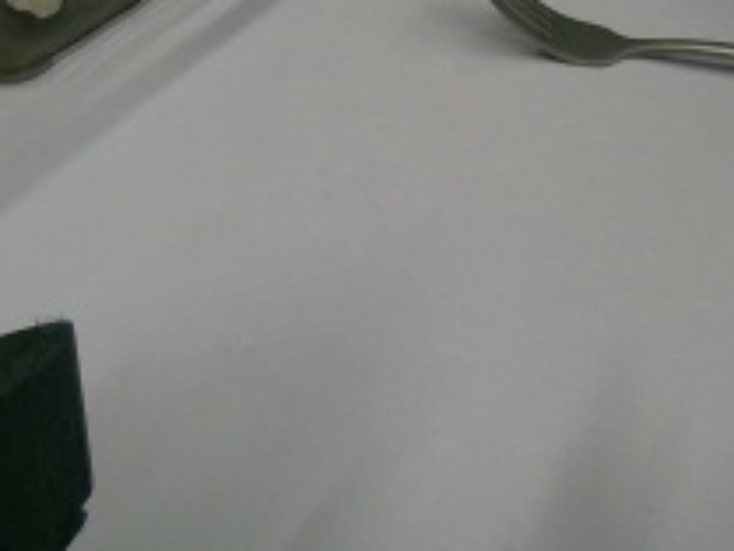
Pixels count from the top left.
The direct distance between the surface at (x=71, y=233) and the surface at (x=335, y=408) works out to 7.7 centimeters.
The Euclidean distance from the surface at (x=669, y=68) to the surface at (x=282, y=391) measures 16.6 centimeters.
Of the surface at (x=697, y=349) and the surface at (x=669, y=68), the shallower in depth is the surface at (x=697, y=349).
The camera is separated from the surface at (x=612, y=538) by 14.1 centimeters.
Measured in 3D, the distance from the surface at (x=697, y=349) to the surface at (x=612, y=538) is 5.3 centimeters.
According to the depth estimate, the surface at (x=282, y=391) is 15.7 centimeters from the camera.
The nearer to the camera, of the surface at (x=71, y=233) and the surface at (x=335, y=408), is the surface at (x=335, y=408).
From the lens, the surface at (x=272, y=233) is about 18.4 centimeters away.
